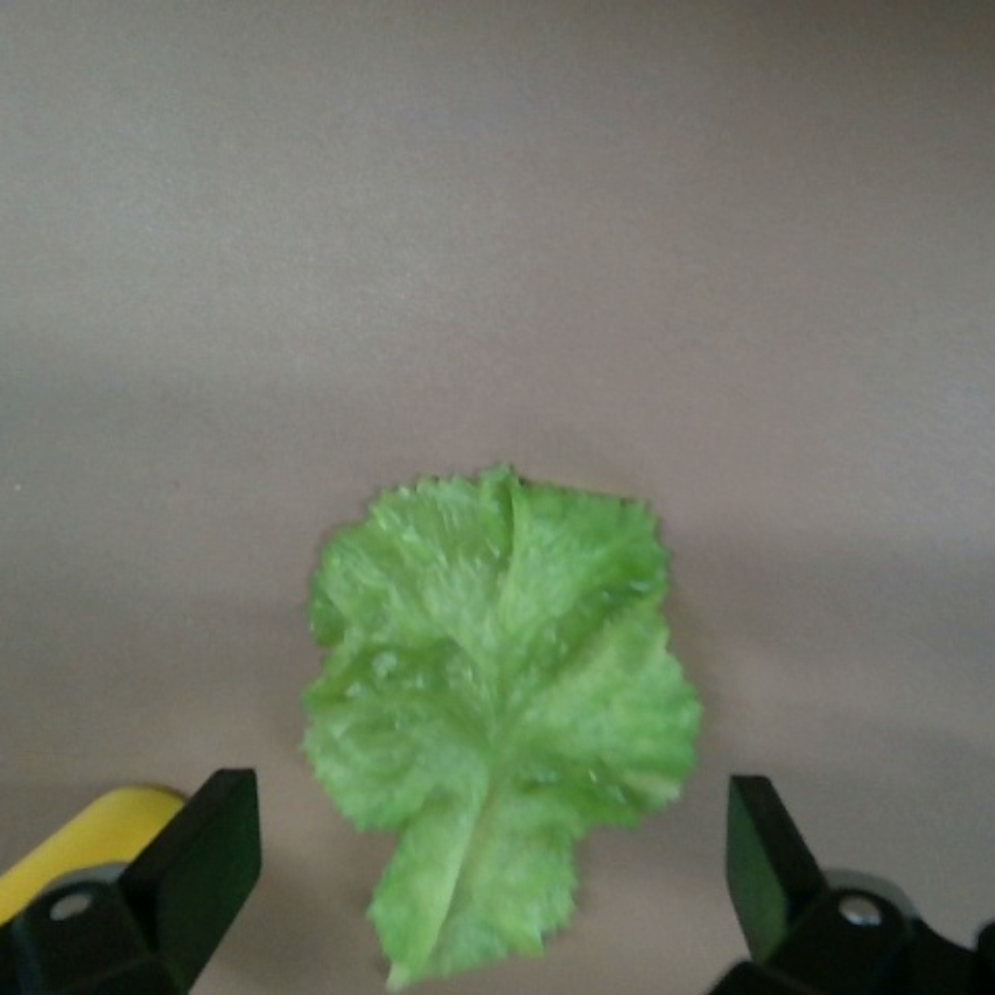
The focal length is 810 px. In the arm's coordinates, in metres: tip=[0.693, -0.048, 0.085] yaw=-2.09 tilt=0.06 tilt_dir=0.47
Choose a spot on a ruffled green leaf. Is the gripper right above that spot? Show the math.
Ruffled green leaf: at (502, 716)
Spot straight below the gripper: (527, 685)
Offset right in the picture ≈ -0.008 m
Offset up in the picture ≈ -0.009 m
Picture right, in the arm's axes = (cos(yaw), sin(yaw)) = (cos(-2.09), sin(-2.09)) = (-0.496, -0.868)
Picture up, in the arm's axes = (-sin(yaw), cos(yaw)) = (0.868, -0.496)
Move = offset right · picture right + offset up · picture up = -0.008 · (-0.496, -0.868) + (-0.009) · (0.868, -0.496) = (-0.004, 0.011) m
New position = tip + move = (0.693, -0.048) + (-0.004, 0.011) = (0.689, -0.037) m
Distance to move = √((-0.004)² + 0.011²) = 0.012 m
Lined up (within 0.02 m)? 0.012 < 0.02, so yes
